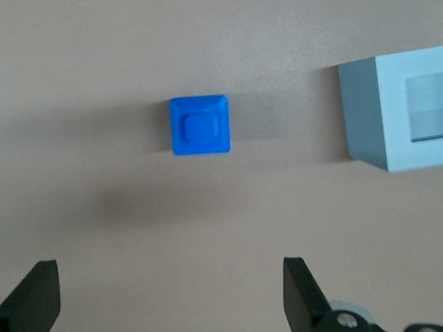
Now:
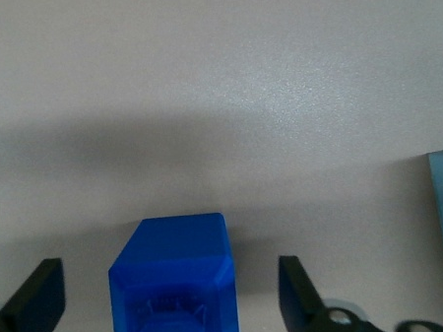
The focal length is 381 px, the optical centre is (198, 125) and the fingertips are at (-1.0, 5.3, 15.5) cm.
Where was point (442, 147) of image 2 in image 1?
[345, 61]
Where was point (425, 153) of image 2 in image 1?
[335, 64]
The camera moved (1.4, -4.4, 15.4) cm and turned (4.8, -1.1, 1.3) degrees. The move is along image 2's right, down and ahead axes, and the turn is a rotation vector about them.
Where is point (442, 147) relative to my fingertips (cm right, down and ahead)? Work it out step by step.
Match in image 1: (345, 61)
Lens distortion: small
Corrected for the turn = (345, 61) rotated by (-4.8, 1.1, -1.3) degrees = (351, 90)
Disparity in x = 351 - 442 = -91 px
Pixels from centre = 351 - 198 = 153 px
Depth = (focal length × move right - pixels from centre × move ahead) / disparity = (381 × 1.4 - 153 × 15.4) / (-91) = (533.4 - 2356.2) / (-91) = -1822.8 / (-91) = 20.0 cm
Right of the camera = (x - centre x) × depth / focal length = (442 - 198) × 20.0 / 381 = 12.8 cm
Down from the camera = (y - centre y) × depth / focal length = (147 - 125) × 20.0 / 381 = 1.2 cm
Offset = (right, down, depth) - fingertips = (12.8, 1.2, 20.0) - (-1.0, 5.3, 15.5) = (13.8, -4.1, 4.5) cm
Between the fingers? no
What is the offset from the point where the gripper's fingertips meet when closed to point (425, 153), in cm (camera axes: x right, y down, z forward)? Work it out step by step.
Match in image 1: (335, 64)
Lens distortion: small
Corrected for the turn = (335, 64) rotated by (-4.8, 1.1, -1.3) degrees = (341, 93)
Disparity in x = 341 - 425 = -84 px
Pixels from centre = 341 - 198 = 143 px
Depth = (focal length × move right - pixels from centre × move ahead) / disparity = (381 × 1.4 - 143 × 15.4) / (-84) = (533.4 - 2202.2) / (-84) = -1668.8 / (-84) = 19.9 cm
Right of the camera = (x - centre x) × depth / focal length = (425 - 198) × 19.9 / 381 = 11.9 cm
Down from the camera = (y - centre y) × depth / focal length = (153 - 125) × 19.9 / 381 = 1.5 cm
Offset = (right, down, depth) - fingertips = (11.9, 1.5, 19.9) - (-1.0, 5.3, 15.5) = (12.9, -3.8, 4.4) cm
Between the fingers? no
